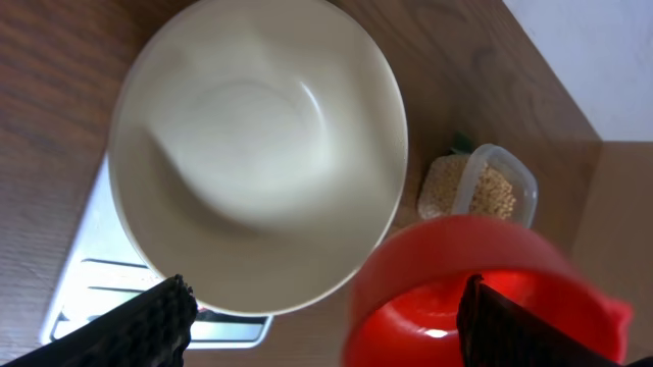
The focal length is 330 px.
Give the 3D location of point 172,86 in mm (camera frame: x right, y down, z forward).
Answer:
(-85, -53, 178)

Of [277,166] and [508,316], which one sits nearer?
[508,316]

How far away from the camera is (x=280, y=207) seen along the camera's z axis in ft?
0.795

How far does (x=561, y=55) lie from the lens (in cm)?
51.0

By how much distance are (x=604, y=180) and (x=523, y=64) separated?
434mm

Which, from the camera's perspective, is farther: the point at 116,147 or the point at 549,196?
the point at 549,196

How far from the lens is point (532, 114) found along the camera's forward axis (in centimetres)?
53.9

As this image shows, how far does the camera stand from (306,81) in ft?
0.739

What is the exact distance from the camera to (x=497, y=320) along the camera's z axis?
80mm

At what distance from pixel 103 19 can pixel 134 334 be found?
20.4cm

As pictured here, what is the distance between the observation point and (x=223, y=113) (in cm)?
20.7

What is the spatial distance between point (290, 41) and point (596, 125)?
0.788 meters

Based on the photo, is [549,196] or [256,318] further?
[549,196]

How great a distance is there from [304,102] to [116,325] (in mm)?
192

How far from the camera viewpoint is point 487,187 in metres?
0.387

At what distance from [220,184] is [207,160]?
0.059 ft

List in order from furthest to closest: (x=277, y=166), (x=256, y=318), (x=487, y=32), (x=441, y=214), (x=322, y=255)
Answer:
(x=487, y=32)
(x=441, y=214)
(x=256, y=318)
(x=277, y=166)
(x=322, y=255)

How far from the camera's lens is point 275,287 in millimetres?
193

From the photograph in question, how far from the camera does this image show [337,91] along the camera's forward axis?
0.223m

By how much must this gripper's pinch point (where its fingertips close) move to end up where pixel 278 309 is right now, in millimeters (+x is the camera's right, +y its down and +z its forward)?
(-27, 34, 84)

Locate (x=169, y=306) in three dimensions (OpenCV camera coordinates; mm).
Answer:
(-42, 32, 87)

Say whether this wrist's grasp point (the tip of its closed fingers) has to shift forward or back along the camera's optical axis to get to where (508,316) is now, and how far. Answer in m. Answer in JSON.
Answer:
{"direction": "back", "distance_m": 0.020}

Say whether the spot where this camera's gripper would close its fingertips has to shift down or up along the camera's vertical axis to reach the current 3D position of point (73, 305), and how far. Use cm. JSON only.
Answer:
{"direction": "down", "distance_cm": 3.8}

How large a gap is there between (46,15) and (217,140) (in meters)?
0.112

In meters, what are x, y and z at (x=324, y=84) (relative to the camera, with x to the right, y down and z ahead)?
(-0.003, -0.067, 0.222)

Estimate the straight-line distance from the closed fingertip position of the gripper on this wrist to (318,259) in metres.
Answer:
0.121

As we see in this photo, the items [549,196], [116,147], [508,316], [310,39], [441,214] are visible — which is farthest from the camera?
[549,196]
